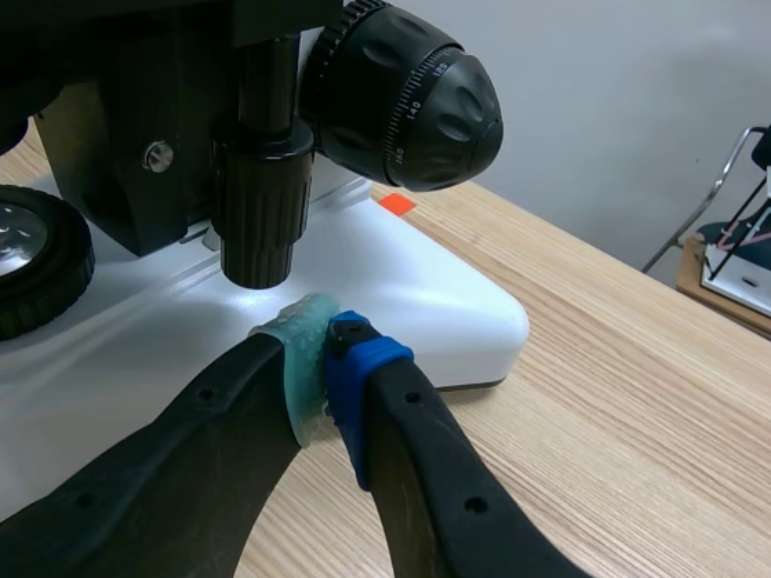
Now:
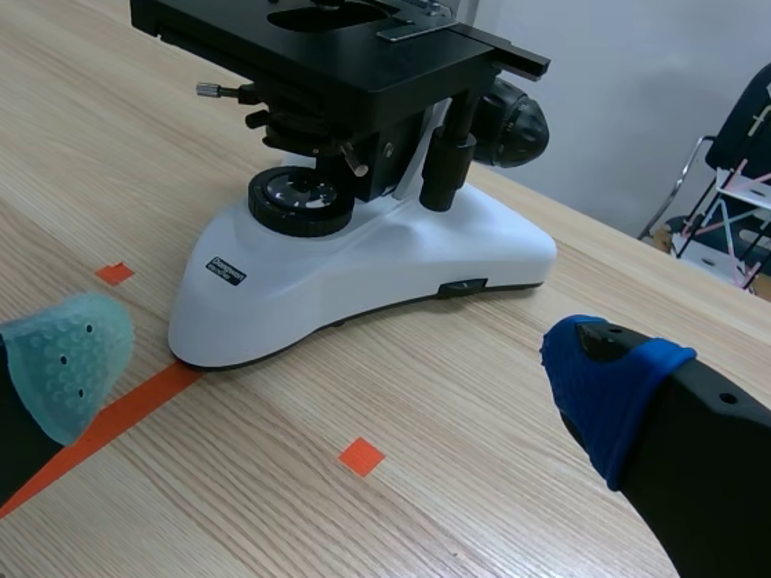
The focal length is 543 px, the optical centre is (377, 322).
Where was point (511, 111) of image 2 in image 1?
[416, 77]
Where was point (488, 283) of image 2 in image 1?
hidden
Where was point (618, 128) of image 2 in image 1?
[645, 117]
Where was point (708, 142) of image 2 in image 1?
[756, 135]
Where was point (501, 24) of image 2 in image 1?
out of view
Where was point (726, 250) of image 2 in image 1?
out of view
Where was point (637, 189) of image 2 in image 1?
[666, 190]
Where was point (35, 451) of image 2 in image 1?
on the gripper
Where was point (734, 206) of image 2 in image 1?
out of view
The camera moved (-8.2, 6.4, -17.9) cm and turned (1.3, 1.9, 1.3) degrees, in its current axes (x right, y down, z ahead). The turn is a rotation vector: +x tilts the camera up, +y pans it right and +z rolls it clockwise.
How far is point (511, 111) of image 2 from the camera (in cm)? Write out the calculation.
Same point in image 1: (416, 77)
Lens distortion: small
Corrected for the turn = (416, 77) rotated by (-1.3, -1.9, -1.3) degrees = (392, 91)
Shift in x = 392 - 511 = -119 px
Pixels from centre = 392 - 377 = 15 px
Depth = (focal length · move right - pixels from centre · move ahead) / shift = (543 · (-8.2) - 15 · (-17.9)) / (-119) = (-4452.6 - (-268.5)) / (-119) = -4184.1 / (-119) = 35.2 cm
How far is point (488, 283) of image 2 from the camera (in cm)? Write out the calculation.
Same point in image 1: hidden, so can't triangulate
Estimated depth ≈ 41.4 cm
